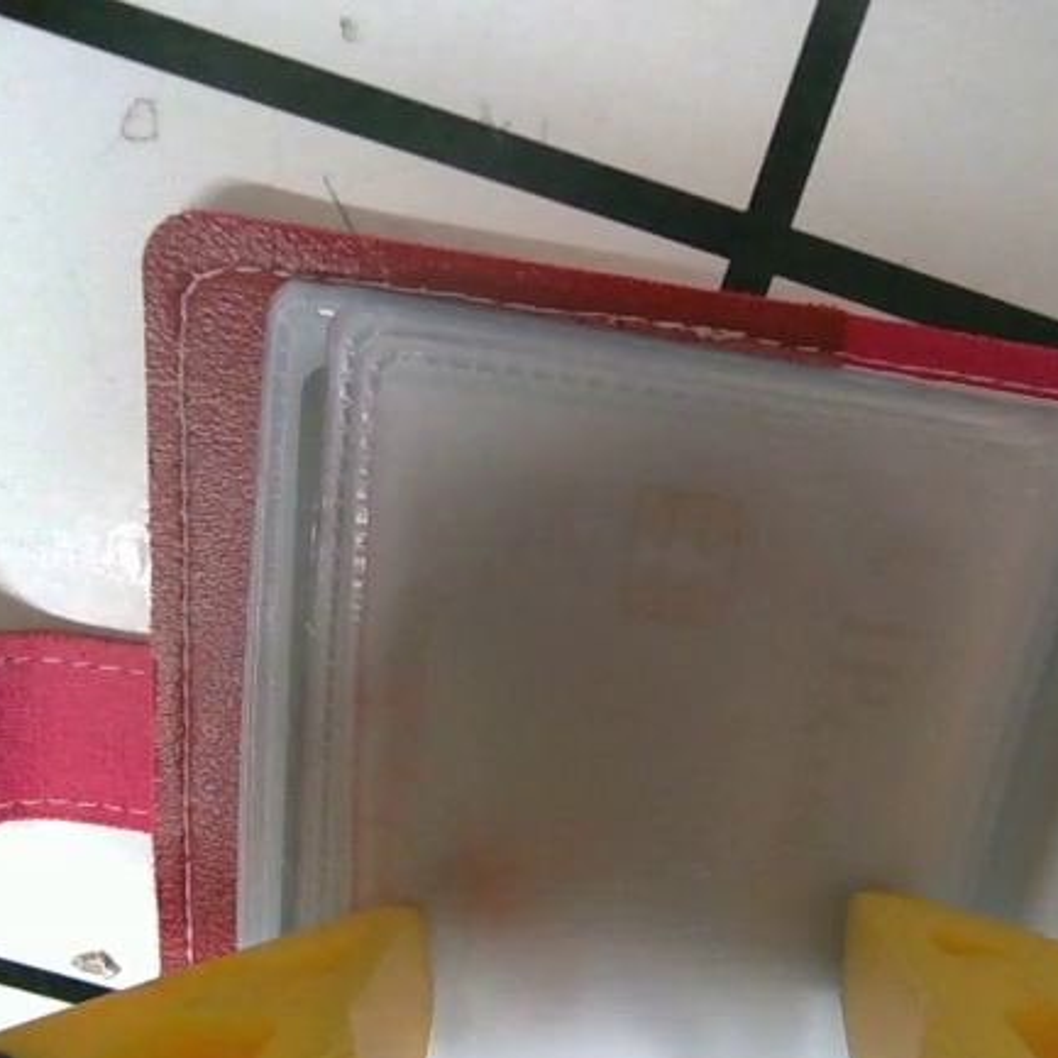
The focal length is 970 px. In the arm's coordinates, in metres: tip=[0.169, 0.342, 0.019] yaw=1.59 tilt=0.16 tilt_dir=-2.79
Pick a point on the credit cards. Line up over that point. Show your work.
Credit cards: at (687, 587)
Spot straight below the gripper: (633, 953)
Gap right in the image ≈ 0.005 m
Gap up in the image ≈ 0.037 m
Image right, in the arm's axes = (cos(yaw), sin(yaw)) = (cos(1.59), sin(1.59)) = (-0.019, 1.000)
Image up, in the arm's axes = (-sin(yaw), cos(yaw)) = (-1.000, -0.019)
Move = gap right · image right + gap up · image up = 0.005 · (-0.019, 1.000) + 0.037 · (-1.000, -0.019) = (-0.037, 0.004) m
Target = tip + move = (0.169, 0.342) + (-0.037, 0.004) = (0.132, 0.346) m
Length of the move = √((-0.037)² + 0.004²) = 0.037 m
Already lined up (within 0.02 m)? 0.037 ≥ 0.02, so no
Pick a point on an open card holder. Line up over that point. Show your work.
Open card holder: at (199, 514)
Spot straight below the gripper: (633, 953)
Gap right in the image ≈ -0.040 m
Gap up in the image ≈ 0.042 m
Image right, in the arm's axes = (cos(yaw), sin(yaw)) = (cos(1.59), sin(1.59)) = (-0.019, 1.000)
Image up, in the arm's axes = (-sin(yaw), cos(yaw)) = (-1.000, -0.019)
Move = gap right · image right + gap up · image up = -0.040 · (-0.019, 1.000) + 0.042 · (-1.000, -0.019) = (-0.041, -0.041) m
Target = tip + move = (0.169, 0.342) + (-0.041, -0.041) = (0.128, 0.301) m
Length of the move = √((-0.041)² + (-0.041)²) = 0.058 m
Already lined up (within 0.02 m)? 0.058 ≥ 0.02, so no
